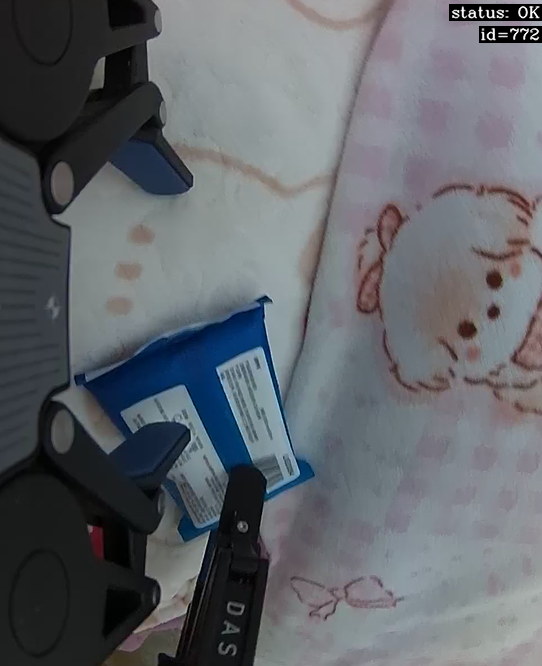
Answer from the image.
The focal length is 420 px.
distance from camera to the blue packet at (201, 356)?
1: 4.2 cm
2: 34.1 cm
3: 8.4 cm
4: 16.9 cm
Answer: 4
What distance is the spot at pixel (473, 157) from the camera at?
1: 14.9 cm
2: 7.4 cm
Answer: 1
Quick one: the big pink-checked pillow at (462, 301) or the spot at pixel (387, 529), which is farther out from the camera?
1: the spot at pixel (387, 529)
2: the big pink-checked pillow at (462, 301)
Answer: 1
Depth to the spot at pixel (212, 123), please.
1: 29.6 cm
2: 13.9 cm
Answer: 2
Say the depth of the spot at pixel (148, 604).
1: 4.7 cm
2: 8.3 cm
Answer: 2
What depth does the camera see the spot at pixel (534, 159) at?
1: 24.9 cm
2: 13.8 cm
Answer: 2
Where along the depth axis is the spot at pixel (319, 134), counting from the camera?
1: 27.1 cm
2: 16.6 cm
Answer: 2
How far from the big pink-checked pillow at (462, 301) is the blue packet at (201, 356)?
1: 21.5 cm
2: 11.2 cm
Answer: 2
